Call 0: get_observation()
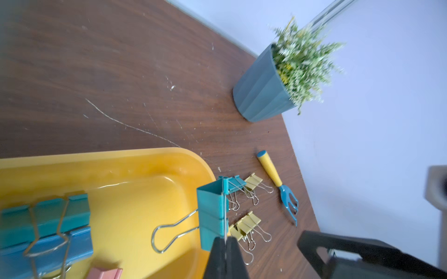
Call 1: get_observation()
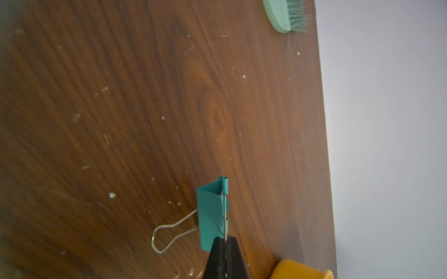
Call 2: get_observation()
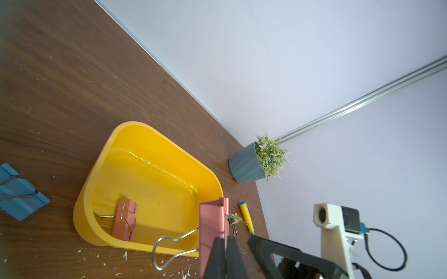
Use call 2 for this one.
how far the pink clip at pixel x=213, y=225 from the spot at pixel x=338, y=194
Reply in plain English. My estimate is 29.4 inches.
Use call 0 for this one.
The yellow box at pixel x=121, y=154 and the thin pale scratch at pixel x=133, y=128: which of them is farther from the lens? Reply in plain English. The thin pale scratch is the farther one.
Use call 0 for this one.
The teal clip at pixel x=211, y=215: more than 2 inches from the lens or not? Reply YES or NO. YES.
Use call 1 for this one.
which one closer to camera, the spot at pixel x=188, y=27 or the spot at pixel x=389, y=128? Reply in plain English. Looks like the spot at pixel x=188, y=27.
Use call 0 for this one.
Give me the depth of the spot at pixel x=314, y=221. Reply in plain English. Approximately 20.4 inches.
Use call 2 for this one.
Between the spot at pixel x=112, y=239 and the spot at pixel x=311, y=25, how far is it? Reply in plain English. Somewhere around 26.0 inches.
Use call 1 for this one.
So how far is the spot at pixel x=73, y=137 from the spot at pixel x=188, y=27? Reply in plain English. Roughly 4.4 inches in a straight line.
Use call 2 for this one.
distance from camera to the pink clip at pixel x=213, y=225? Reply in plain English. I'd estimate 4.4 inches.
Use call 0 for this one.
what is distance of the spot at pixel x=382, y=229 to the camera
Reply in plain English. Close to 18.2 inches.
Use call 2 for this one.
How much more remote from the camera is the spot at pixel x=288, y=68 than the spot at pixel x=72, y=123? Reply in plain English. My estimate is 13.7 inches.
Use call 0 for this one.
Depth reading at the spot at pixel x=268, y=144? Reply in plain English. Depth: 17.8 inches.
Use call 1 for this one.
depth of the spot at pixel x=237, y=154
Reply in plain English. Approximately 6.9 inches.
